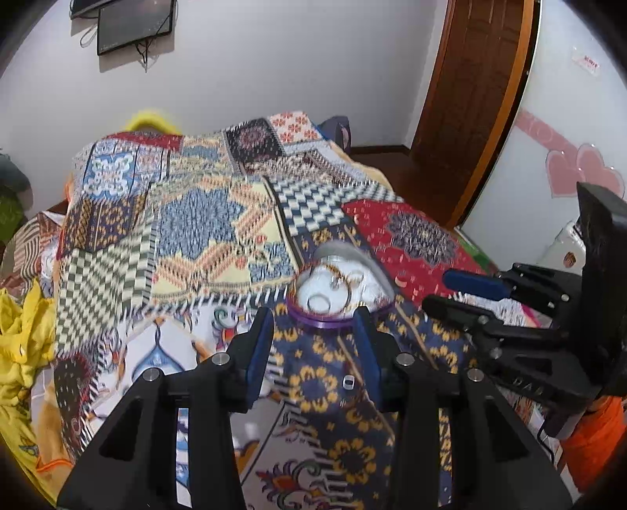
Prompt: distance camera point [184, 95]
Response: 924 millimeters

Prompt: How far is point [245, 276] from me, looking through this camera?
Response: 253 millimeters

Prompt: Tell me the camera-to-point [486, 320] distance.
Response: 115 millimeters

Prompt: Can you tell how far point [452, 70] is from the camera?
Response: 1221 millimeters

